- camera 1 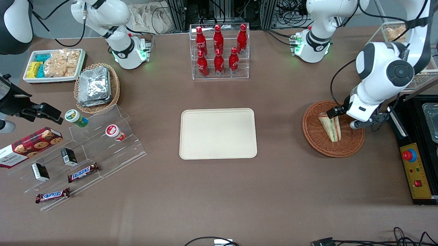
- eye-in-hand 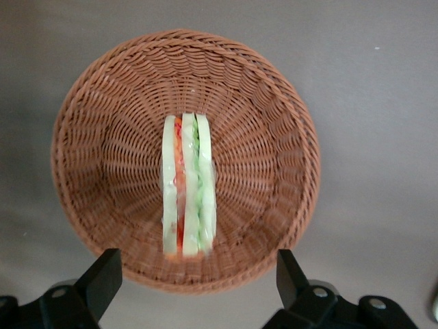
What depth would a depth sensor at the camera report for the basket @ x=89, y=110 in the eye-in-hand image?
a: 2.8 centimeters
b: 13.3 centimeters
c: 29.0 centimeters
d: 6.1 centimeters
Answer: c
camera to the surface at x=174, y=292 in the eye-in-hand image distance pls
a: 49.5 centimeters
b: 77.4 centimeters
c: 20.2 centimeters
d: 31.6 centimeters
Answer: d
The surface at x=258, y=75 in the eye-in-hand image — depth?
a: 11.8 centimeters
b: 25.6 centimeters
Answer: b
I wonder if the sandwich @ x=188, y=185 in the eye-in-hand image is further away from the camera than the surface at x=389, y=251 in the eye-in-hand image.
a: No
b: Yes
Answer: a
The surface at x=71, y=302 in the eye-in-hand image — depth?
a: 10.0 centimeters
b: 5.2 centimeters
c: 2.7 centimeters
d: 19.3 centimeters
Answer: a
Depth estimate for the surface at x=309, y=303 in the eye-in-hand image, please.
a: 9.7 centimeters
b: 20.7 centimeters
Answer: a
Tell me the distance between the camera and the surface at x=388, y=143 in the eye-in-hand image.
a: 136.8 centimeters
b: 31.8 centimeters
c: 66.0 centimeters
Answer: b
